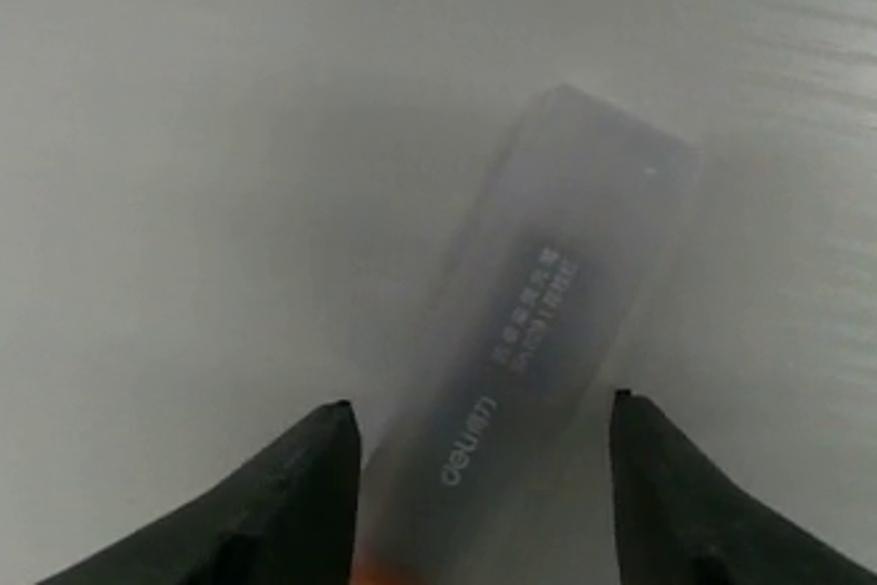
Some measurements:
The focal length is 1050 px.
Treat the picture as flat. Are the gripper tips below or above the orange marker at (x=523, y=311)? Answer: below
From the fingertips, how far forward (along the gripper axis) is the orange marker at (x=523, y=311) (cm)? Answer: 1.2
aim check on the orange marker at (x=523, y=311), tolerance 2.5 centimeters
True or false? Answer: true
